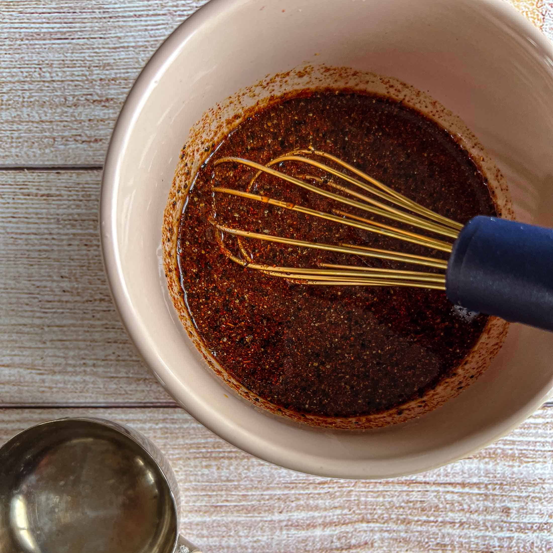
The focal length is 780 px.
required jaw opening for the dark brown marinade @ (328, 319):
10.0 cm
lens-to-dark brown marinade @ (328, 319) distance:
24.3 cm
